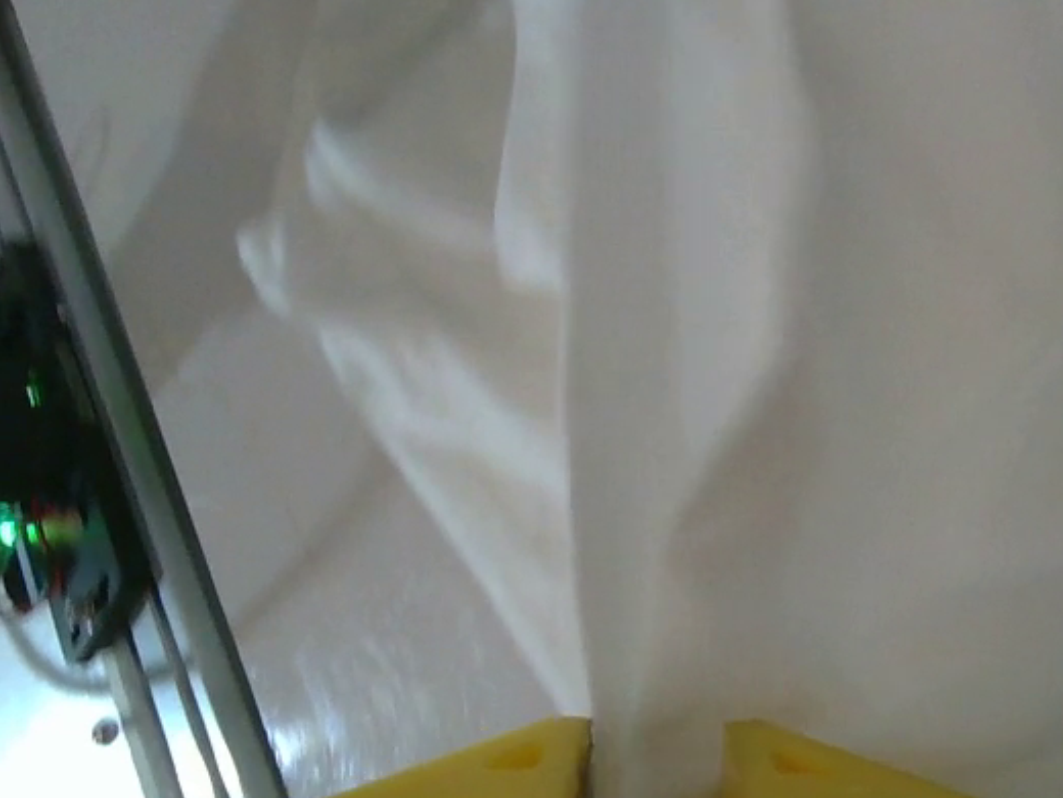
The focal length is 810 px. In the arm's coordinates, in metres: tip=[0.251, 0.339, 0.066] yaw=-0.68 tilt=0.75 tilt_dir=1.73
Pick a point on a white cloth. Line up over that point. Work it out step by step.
White cloth: at (822, 340)
Going straight down, the gripper lands at: (827, 671)
Offset right in the image ≈ -0.001 m
Offset up in the image ≈ 0.056 m
Image right, in the arm's axes = (cos(yaw), sin(yaw)) = (cos(-0.68), sin(-0.68)) = (0.778, -0.629)
Image up, in the arm's axes = (-sin(yaw), cos(yaw)) = (0.629, 0.778)
Move = offset right × image right + offset up × image up = -0.001 × (0.778, -0.629) + 0.056 × (0.629, 0.778) = (0.034, 0.044) m
Target = tip + move = (0.251, 0.339) + (0.034, 0.044) = (0.285, 0.383) m
Distance to move = √(0.034² + 0.044²) = 0.056 m
Lined up to begin with (within 0.02 m)? 0.056 ≥ 0.02, so no
